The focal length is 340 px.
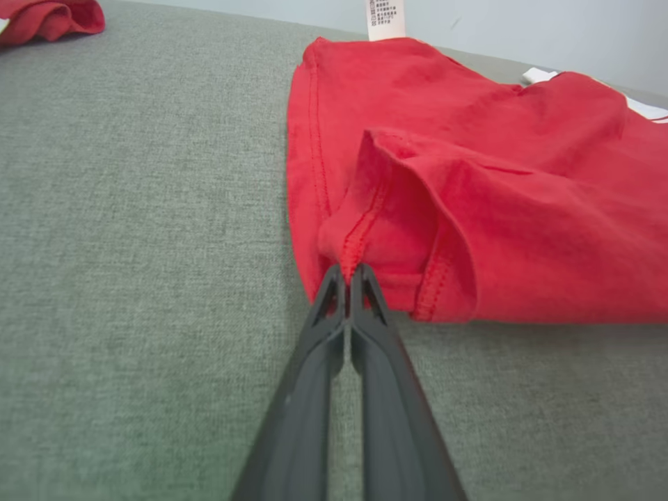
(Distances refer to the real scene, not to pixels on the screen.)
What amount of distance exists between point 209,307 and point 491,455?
104 millimetres

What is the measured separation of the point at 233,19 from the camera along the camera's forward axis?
28.7 cm

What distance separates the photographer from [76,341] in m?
0.108

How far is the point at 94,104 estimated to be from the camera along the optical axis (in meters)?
0.170

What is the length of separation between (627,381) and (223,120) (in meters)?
0.215

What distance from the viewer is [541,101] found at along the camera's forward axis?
0.697 ft

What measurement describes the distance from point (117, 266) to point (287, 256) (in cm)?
6.0

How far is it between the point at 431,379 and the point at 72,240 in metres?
0.138

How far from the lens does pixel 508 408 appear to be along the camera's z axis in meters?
0.115

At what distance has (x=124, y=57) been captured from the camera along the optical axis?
0.205 metres

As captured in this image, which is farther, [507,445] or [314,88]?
[314,88]

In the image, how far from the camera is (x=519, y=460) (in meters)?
0.107

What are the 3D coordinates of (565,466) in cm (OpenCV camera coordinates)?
(7.6, 7.1, 10.9)

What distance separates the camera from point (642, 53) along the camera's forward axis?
0.556 metres

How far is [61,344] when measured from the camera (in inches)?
4.21

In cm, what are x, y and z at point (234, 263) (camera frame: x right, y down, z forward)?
(-3.8, 0.5, 13.0)

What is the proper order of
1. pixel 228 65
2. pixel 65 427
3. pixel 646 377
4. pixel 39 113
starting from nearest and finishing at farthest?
pixel 65 427, pixel 646 377, pixel 39 113, pixel 228 65

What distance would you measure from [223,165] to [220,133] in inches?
0.90

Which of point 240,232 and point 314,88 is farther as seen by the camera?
point 314,88

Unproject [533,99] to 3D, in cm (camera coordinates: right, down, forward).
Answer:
(13.1, -9.9, 21.5)

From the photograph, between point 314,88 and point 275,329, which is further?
point 314,88

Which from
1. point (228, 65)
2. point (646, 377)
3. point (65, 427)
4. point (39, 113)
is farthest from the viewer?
point (228, 65)

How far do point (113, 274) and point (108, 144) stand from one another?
7.1 cm
